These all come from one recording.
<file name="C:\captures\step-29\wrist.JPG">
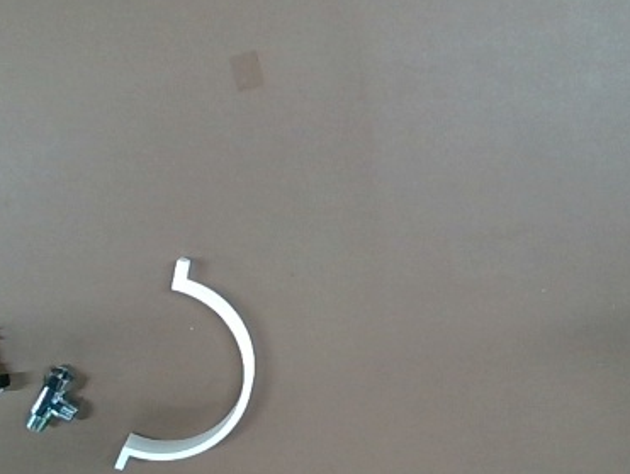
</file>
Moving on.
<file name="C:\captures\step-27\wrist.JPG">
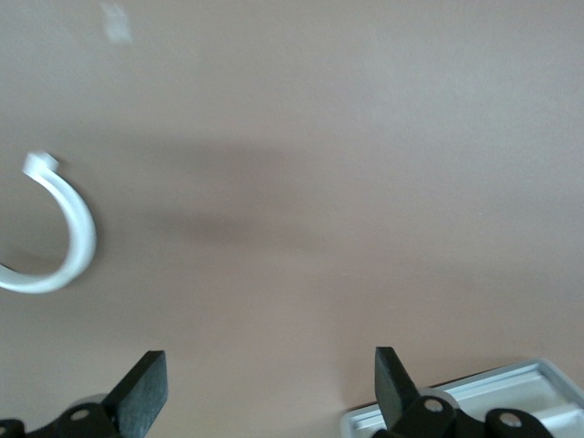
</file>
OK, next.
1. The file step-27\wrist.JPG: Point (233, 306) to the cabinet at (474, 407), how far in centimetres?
34 cm
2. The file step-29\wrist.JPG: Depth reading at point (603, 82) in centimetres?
56 cm
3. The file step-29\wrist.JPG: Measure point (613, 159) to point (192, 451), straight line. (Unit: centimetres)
44 cm
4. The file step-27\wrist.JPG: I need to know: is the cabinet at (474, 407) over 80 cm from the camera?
no
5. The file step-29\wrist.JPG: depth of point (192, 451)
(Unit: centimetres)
57 cm
